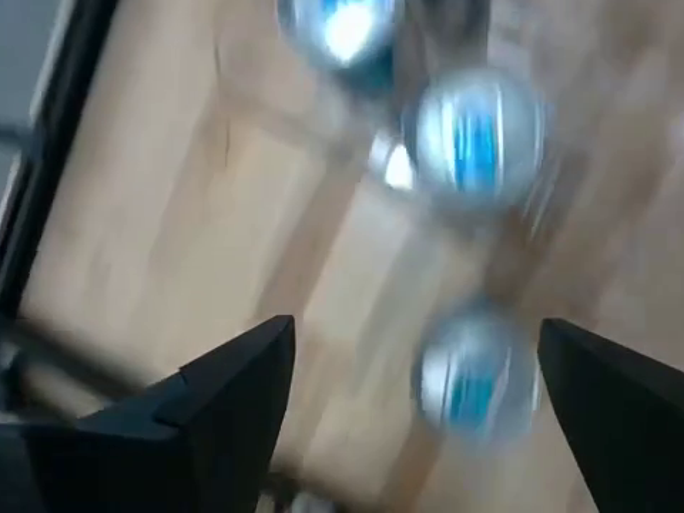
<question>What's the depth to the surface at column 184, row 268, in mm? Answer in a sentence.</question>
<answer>The distance from the camera to the surface at column 184, row 268 comes out to 355 millimeters.</answer>
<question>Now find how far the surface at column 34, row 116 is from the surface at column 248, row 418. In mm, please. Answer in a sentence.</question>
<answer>A straight line from the surface at column 248, row 418 to the surface at column 34, row 116 would be 370 millimeters long.</answer>
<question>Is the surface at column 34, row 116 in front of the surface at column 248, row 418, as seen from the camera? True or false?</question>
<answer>False</answer>
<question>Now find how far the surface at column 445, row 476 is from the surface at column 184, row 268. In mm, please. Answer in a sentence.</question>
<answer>Between the surface at column 184, row 268 and the surface at column 445, row 476, the distance is 242 millimeters.</answer>
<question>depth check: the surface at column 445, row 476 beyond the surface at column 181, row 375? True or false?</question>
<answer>True</answer>
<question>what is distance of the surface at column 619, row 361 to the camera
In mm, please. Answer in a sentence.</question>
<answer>From the viewpoint of this photo, the surface at column 619, row 361 is 78 millimeters away.</answer>
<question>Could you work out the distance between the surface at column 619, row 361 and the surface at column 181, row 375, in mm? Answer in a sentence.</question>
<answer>The 3D distance between the surface at column 619, row 361 and the surface at column 181, row 375 comes to 75 millimeters.</answer>
